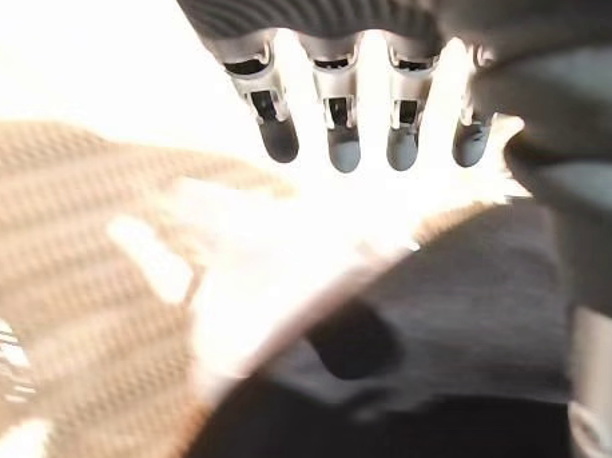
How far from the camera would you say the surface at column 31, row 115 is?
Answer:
About 23.3 cm
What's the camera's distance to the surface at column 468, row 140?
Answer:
About 16.1 cm
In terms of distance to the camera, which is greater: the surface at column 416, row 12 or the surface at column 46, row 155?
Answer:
The surface at column 46, row 155
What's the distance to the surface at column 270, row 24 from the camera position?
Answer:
About 10.1 cm
